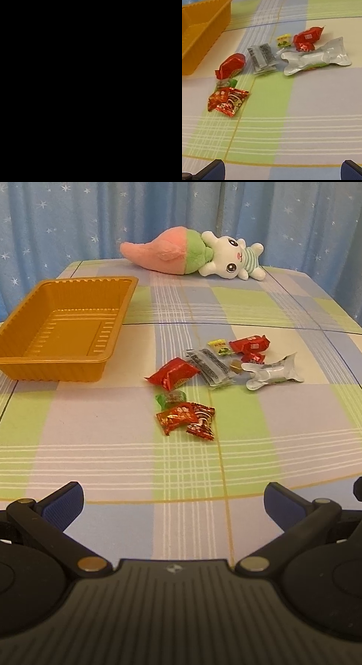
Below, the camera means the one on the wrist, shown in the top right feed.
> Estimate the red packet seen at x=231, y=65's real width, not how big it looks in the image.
About 3.6 cm
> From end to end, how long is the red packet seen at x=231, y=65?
About 6.6 cm
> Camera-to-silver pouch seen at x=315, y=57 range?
About 35.9 cm
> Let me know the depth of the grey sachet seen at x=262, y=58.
About 39.0 cm
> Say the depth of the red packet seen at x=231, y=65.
About 39.4 cm
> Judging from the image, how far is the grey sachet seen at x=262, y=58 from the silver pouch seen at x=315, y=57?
About 9.7 cm
